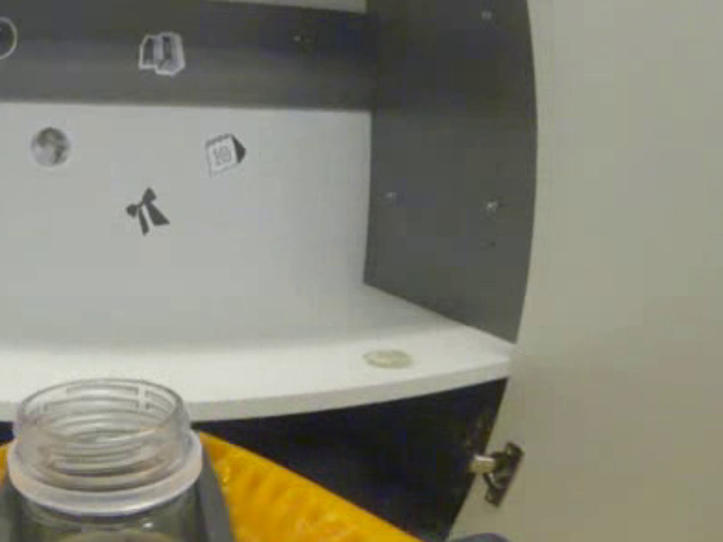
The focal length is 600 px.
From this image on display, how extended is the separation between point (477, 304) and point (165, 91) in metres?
0.352

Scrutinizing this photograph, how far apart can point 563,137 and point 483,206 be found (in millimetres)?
104

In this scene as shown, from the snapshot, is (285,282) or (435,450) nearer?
(435,450)

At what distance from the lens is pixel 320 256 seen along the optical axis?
628 millimetres

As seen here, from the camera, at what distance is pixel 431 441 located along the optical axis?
518 mm

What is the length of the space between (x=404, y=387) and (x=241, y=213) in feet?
0.913

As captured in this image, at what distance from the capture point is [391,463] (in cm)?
57.5

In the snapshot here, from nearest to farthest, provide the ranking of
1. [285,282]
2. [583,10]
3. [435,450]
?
[583,10]
[435,450]
[285,282]

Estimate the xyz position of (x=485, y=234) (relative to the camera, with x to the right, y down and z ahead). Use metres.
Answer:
(0.100, -0.028, 0.466)

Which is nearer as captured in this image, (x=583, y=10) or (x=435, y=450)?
(x=583, y=10)

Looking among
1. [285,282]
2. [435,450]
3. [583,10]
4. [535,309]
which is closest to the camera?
[583,10]

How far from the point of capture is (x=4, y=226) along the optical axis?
0.456 meters

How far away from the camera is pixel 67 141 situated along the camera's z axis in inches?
18.33

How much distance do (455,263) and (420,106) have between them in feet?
0.531

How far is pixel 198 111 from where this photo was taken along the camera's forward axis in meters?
0.521

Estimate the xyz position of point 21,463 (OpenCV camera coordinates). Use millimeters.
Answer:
(-63, 49, 103)

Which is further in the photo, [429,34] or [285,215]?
[285,215]

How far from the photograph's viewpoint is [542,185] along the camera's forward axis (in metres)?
0.400

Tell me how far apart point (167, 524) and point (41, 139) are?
0.465 meters

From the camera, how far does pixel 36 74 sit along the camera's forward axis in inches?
17.13

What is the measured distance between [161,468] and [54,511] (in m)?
0.024

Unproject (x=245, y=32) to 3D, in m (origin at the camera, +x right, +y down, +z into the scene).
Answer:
(-0.103, -0.262, 0.526)

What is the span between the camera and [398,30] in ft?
1.762
